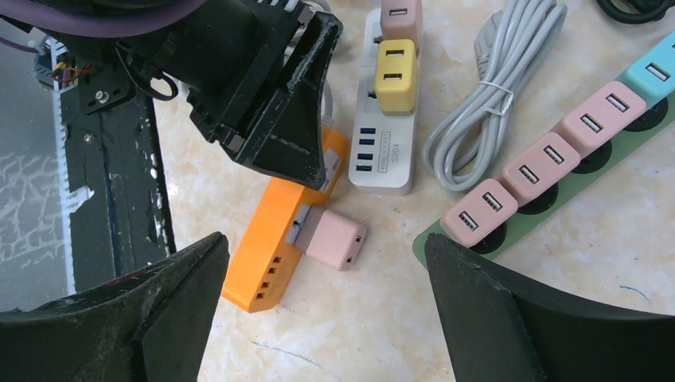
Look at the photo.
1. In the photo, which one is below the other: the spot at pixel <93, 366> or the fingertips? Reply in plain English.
In the photo, the spot at pixel <93, 366> is below the fingertips.
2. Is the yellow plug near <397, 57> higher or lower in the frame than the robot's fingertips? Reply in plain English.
In the frame, the yellow plug near <397, 57> appears higher than the robot's fingertips.
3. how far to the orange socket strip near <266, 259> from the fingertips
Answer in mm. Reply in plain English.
The orange socket strip near <266, 259> lies roughly 127 millimetres from the fingertips.
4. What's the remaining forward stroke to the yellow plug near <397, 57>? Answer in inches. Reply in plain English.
The along-axis distance from the fingertips to the yellow plug near <397, 57> works out to 5.6 inches.
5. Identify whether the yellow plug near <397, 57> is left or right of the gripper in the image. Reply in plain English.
To center on the yellow plug near <397, 57>, the arm must translate right.
